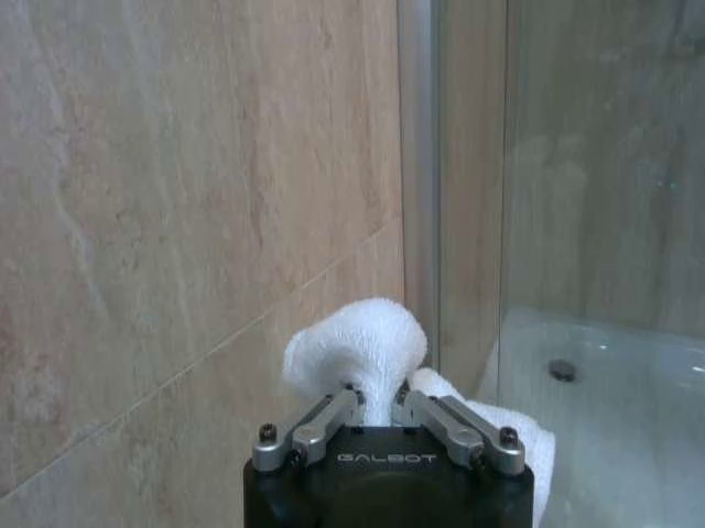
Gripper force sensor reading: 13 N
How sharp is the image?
The image is somewhat soft and slightly grainy.

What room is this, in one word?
Bathroom

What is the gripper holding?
It is holding a white, fluffy cloth.

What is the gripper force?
13 N

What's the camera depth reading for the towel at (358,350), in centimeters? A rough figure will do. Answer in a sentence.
The camera is separated from the towel at (358,350) by 17 centimetres.

